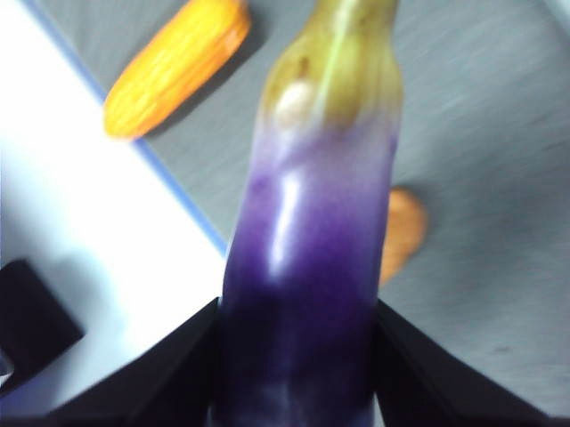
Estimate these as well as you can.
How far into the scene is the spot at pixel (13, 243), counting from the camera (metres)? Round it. Looking through the camera, the spot at pixel (13, 243) is about 0.34 metres away.
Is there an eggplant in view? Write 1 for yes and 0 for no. 1
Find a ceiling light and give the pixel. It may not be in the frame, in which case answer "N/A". N/A
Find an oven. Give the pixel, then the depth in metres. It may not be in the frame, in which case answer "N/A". N/A
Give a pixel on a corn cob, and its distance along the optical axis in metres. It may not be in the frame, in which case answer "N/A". (174, 67), 0.29 metres
